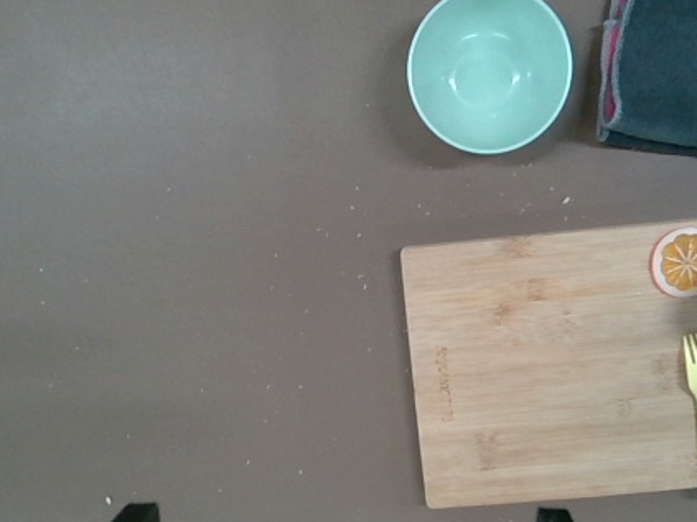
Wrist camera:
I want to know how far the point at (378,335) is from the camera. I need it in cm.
55.9
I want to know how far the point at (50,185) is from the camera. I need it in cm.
57.3
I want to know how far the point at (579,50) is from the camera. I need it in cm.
50.6
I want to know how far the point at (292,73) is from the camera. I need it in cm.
53.6
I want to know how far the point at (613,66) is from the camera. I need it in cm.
48.2
